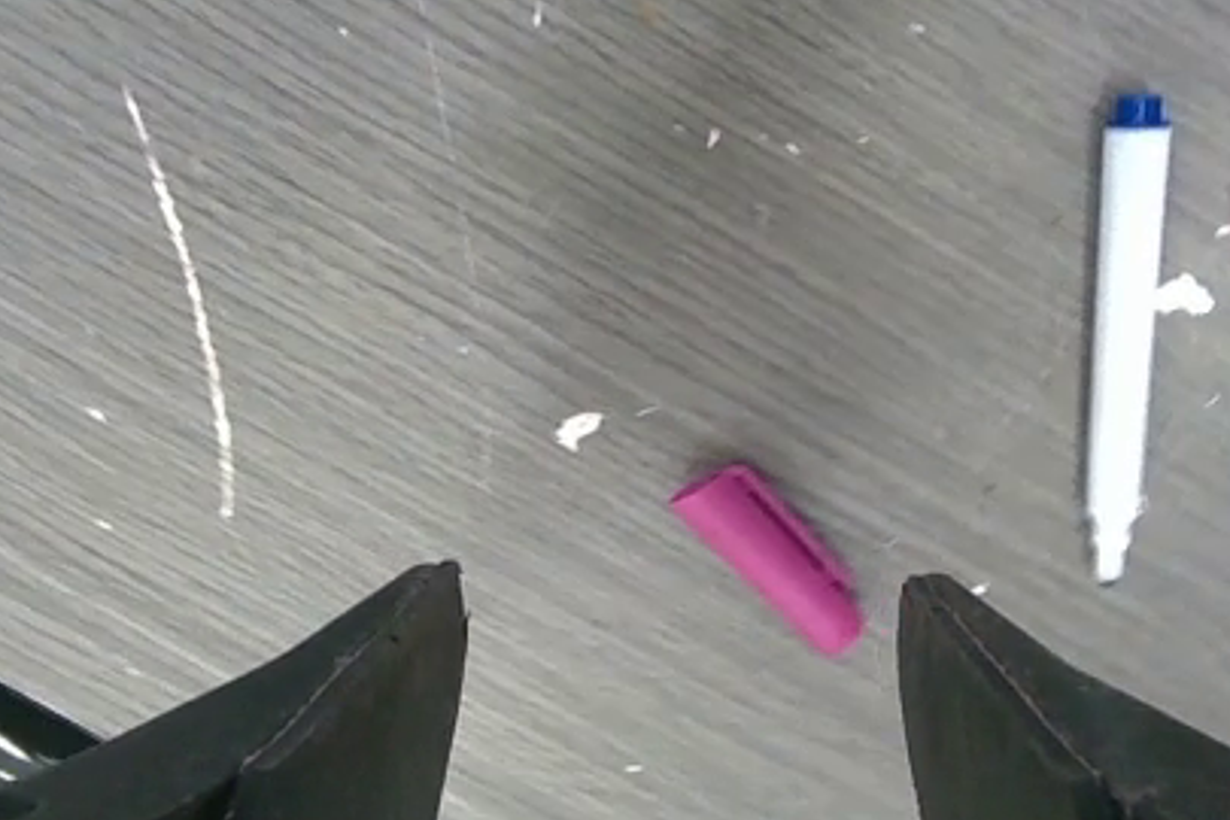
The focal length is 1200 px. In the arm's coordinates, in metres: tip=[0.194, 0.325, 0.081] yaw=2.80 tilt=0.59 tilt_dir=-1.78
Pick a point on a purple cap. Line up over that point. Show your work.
Purple cap: pixel (733, 511)
Spot straight below the gripper: (716, 434)
Offset right in the picture ≈ 0.003 m
Offset up in the picture ≈ -0.013 m
Picture right, in the arm's axes = (cos(yaw), sin(yaw)) = (cos(2.80), sin(2.80)) = (-0.942, 0.335)
Picture up, in the arm's axes = (-sin(yaw), cos(yaw)) = (-0.335, -0.942)
Move = offset right · picture right + offset up · picture up = 0.003 · (-0.942, 0.335) + (-0.013) · (-0.335, -0.942) = (0.002, 0.013) m
Goal = tip + move = (0.194, 0.325) + (0.002, 0.013) = (0.196, 0.338) m
Length of the move = √(0.002² + 0.013²) = 0.013 m
Lined up to begin with (within 0.02 m)? 0.013 < 0.02, so yes
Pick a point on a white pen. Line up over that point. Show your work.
White pen: pixel (1140, 123)
Spot straight below the gripper: (716, 434)
Offset right in the picture ≈ 0.068 m
Offset up in the picture ≈ 0.055 m
Picture right, in the arm's axes = (cos(yaw), sin(yaw)) = (cos(2.80), sin(2.80)) = (-0.942, 0.335)
Picture up, in the arm's axes = (-sin(yaw), cos(yaw)) = (-0.335, -0.942)
Move = offset right · picture right + offset up · picture up = 0.068 · (-0.942, 0.335) + 0.055 · (-0.335, -0.942) = (-0.082, -0.029) m
Goal = tip + move = (0.194, 0.325) + (-0.082, -0.029) = (0.112, 0.296) m
Length of the move = √((-0.082)² + (-0.029)²) = 0.087 m
Lined up to begin with (within 0.02 m)? 0.087 ≥ 0.02, so no
